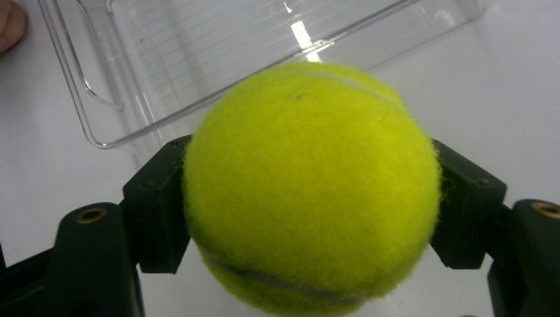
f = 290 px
I'm trying to tell which is farther from the camera, the tray at pixel 106,126 or the tennis ball at pixel 311,189. Answer in a sentence.
I'd go with the tray.
Could you estimate how far the point at 534,31 is from the camera? Tell me briefly.
Depth: 0.193 m.
For this photo, is the point at 112,138 or the point at 333,120 closer to the camera? Answer in a sentence.
Pretty sure it's the point at 333,120.
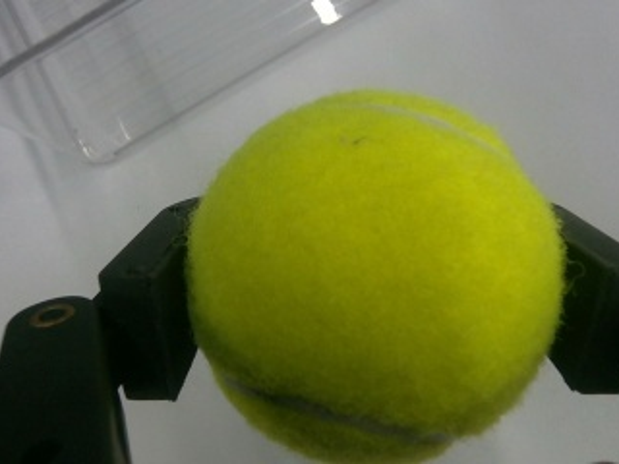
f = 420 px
I'm trying to tell which is farther from the camera, the tray at pixel 64,87 or the ball at pixel 374,281. Answer in a sentence.
I'd go with the tray.
Could you estimate how far the point at 176,53 is from the camera? Tell me briefly.
Depth: 0.204 m.
For this photo, is the point at 304,70 or the point at 370,182 closer to the camera? Answer in a sentence.
Pretty sure it's the point at 370,182.
